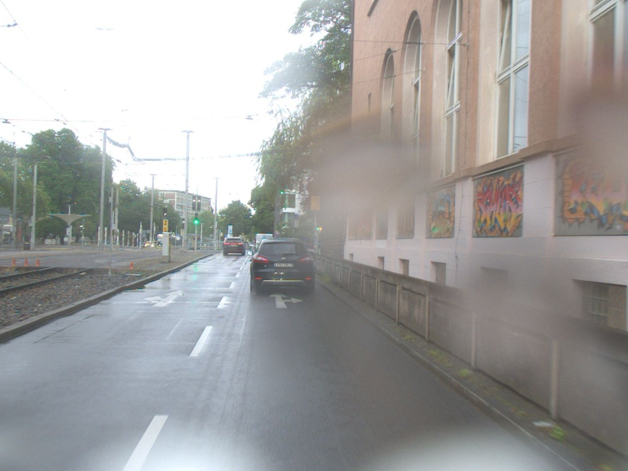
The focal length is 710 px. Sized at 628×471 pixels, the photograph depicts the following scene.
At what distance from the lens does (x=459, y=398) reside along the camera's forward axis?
6.87 m

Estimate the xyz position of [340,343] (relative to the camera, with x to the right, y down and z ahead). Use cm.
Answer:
(38, 148, 1020)

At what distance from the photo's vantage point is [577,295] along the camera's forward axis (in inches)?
395

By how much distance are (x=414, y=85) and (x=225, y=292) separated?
373 inches

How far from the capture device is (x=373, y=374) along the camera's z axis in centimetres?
805

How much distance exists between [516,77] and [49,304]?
10.5 metres

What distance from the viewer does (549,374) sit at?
19.4ft

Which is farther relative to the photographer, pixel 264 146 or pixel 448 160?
pixel 264 146

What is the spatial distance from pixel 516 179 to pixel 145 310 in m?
7.53

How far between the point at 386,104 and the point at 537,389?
22329 mm

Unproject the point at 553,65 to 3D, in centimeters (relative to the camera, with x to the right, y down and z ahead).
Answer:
(372, -251, 1110)

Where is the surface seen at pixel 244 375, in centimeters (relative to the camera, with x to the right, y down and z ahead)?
(-78, 149, 795)

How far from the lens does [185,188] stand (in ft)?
231

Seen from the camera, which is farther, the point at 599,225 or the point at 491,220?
the point at 491,220

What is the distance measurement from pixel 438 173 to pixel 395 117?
555cm

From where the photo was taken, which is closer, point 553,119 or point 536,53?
point 553,119

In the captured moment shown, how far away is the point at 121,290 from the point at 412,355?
38.5 ft

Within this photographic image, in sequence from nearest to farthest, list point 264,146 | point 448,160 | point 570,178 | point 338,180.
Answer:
1. point 570,178
2. point 448,160
3. point 338,180
4. point 264,146

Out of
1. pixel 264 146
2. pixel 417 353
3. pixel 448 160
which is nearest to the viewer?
pixel 417 353

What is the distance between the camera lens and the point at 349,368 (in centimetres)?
839

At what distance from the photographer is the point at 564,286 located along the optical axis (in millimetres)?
10516

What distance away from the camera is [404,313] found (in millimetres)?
11714

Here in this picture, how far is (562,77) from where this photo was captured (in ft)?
36.2
